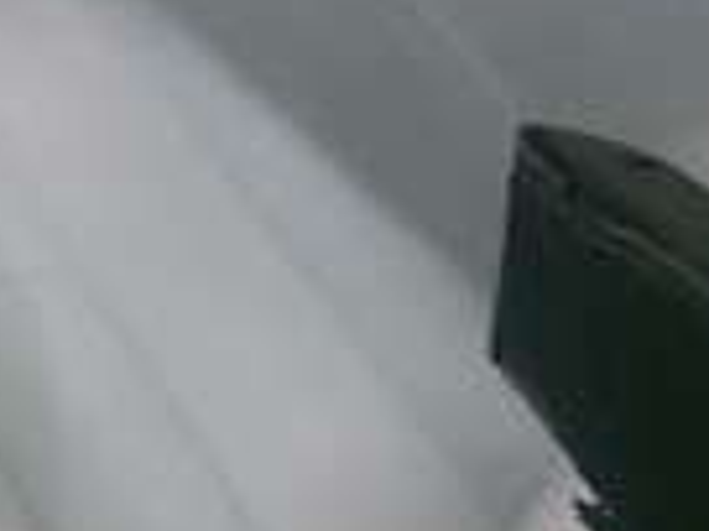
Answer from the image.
Find the depth of point [388, 455]. Give it in inches.
=> approximately 8.4 inches
Distance of point [576, 403] from the lens, in inches?
=> approximately 3.8 inches
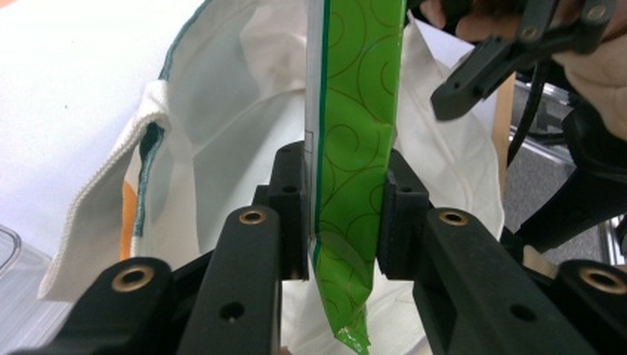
Find the depth of point [25, 33]. Give it in inches.
=> approximately 11.9 inches
Distance of point [104, 264] from the lens, in inches?
=> approximately 5.2 inches
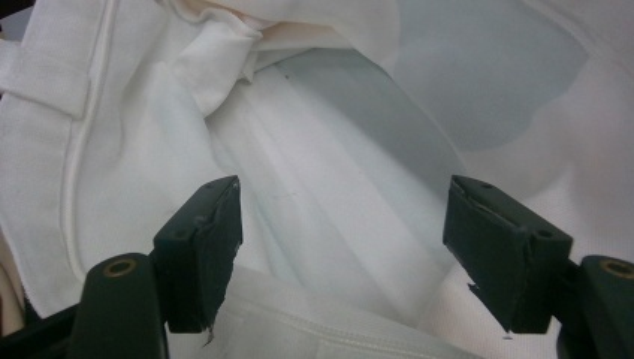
Find the depth of point [630, 199]. Give it in inches.
=> approximately 4.1 inches
Distance of point [322, 253] from the lens, in inches?
=> approximately 7.3 inches
